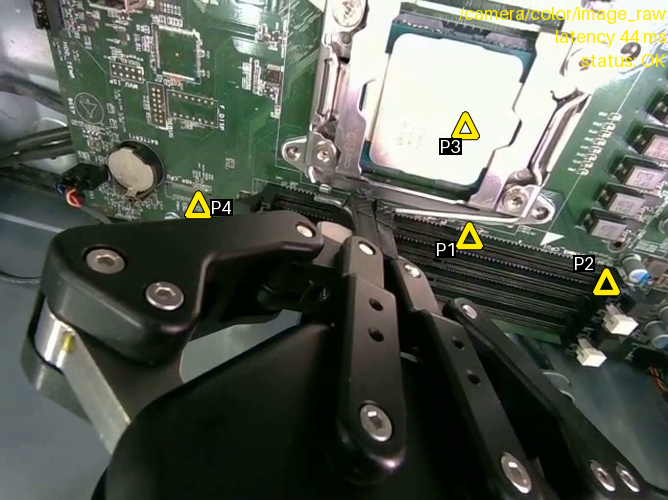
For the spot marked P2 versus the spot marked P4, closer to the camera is the spot marked P2.
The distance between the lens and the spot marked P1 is 16.2 cm.
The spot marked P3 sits 13.1 cm from the camera.
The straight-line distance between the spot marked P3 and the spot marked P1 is 4.7 cm.
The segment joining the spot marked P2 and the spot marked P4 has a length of 16.6 cm.
